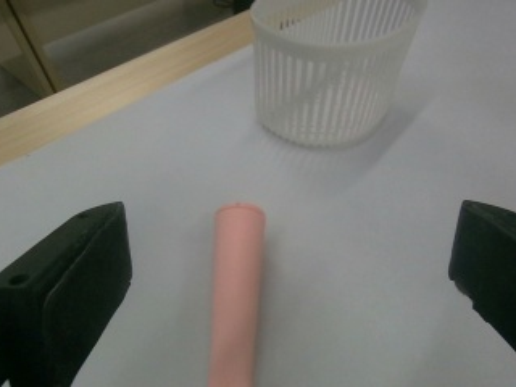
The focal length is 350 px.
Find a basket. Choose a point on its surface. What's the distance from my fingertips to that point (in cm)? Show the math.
Where the fingertips would meet: pixel (283, 216), depth ≈ 11.4 cm
Basket: pixel (331, 73), depth ≈ 22.4 cm
Forward = object depth − fingertip depth = 22.4 − 11.4 = 11.0 cm
Right of the fingertips ≈ 4.0 cm
Down from the fingertips ≈ -8.4 cm
Distance = √(forward² + right² + down²) = √(11.0² + 4.0² + (-8.4)²) = 14.4 cm
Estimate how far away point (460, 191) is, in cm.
25.8
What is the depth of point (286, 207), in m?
0.249
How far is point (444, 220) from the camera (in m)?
0.242
